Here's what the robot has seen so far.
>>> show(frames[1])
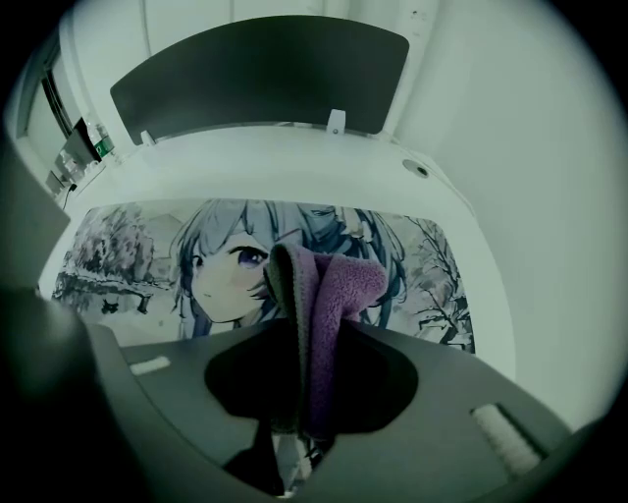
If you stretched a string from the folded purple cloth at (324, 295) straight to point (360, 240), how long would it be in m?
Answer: approx. 0.091 m
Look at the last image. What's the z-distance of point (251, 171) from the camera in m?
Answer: approx. 0.202 m
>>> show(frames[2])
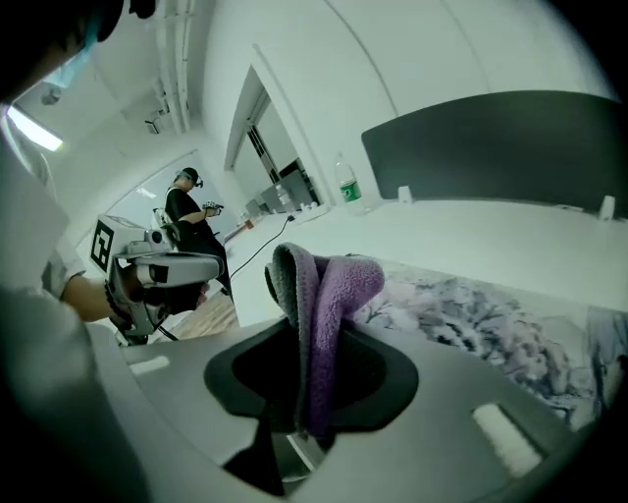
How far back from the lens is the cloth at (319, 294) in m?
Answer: approx. 0.087 m
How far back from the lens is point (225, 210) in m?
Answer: approx. 2.463 m
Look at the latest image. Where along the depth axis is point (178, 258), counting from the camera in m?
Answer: approx. 0.128 m
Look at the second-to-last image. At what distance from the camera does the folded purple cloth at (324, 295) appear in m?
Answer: approx. 0.086 m
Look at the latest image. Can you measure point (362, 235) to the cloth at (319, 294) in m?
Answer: approx. 0.342 m
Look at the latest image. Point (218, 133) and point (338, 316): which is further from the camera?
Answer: point (218, 133)
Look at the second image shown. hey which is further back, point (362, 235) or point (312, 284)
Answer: point (362, 235)
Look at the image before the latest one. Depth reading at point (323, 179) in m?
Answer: approx. 0.206 m
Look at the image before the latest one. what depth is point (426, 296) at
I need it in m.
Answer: approx. 0.131 m
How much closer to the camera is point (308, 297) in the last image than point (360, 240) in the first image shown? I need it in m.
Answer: 0.073 m
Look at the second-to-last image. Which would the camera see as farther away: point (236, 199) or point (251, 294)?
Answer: point (236, 199)
